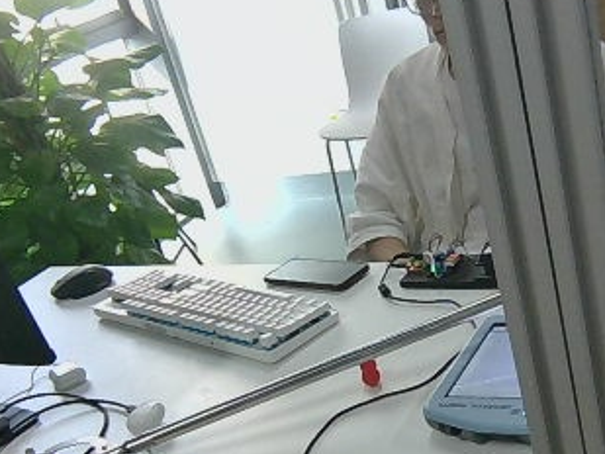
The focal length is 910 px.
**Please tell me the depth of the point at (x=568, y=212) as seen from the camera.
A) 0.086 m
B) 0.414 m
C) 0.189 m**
B) 0.414 m

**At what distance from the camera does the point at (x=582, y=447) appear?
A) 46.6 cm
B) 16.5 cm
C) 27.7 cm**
A) 46.6 cm

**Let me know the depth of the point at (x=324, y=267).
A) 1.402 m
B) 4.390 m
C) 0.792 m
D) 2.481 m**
A) 1.402 m

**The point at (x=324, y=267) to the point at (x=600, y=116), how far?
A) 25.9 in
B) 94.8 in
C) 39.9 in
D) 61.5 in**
C) 39.9 in

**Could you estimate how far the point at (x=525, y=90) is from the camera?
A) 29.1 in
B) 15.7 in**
B) 15.7 in

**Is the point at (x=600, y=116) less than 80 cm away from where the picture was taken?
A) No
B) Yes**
B) Yes

